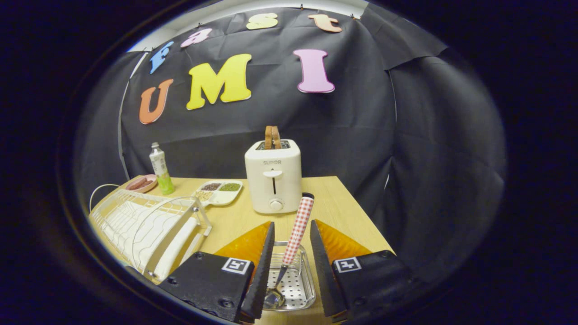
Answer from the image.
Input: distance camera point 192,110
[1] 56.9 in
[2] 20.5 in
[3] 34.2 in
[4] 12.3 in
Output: 2
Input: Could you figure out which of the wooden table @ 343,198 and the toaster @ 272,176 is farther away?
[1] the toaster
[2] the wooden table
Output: 2
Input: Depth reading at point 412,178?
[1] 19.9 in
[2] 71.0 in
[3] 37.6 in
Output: 1
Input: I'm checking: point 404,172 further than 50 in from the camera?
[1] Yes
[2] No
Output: 2
